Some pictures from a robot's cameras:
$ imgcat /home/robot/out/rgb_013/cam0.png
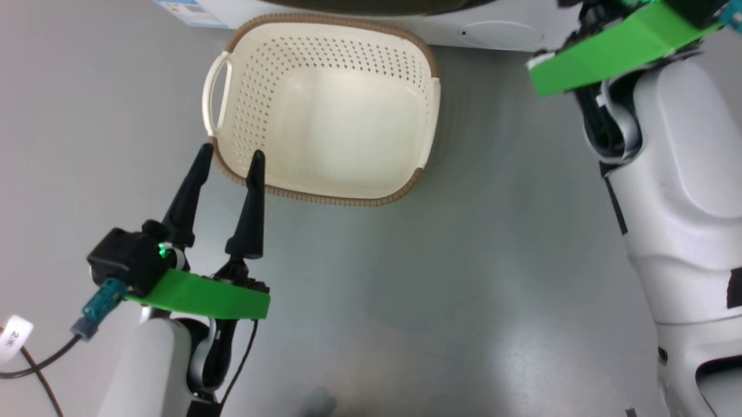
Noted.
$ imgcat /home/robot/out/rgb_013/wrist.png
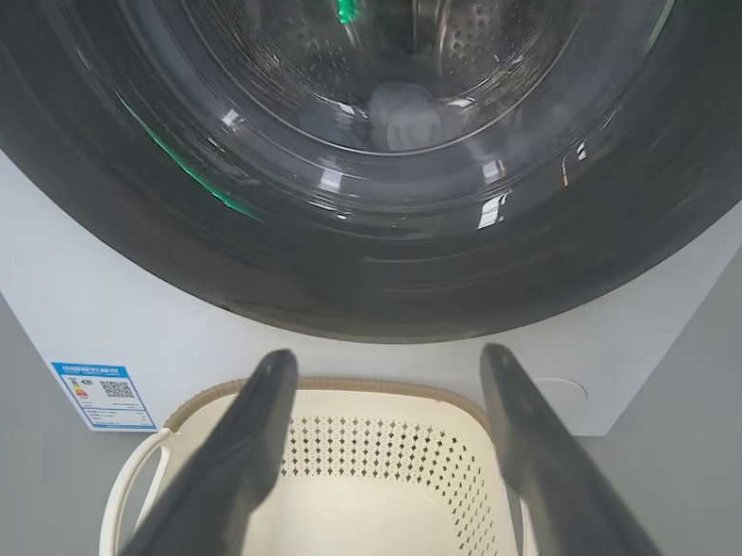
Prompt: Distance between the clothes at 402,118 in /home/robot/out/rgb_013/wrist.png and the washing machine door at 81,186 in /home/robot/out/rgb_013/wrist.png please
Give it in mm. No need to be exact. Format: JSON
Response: {"answer_mm": 198}

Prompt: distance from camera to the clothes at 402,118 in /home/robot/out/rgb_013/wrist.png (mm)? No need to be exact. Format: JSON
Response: {"answer_mm": 307}

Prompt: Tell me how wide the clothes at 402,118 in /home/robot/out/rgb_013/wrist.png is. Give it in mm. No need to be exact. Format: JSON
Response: {"answer_mm": 44}

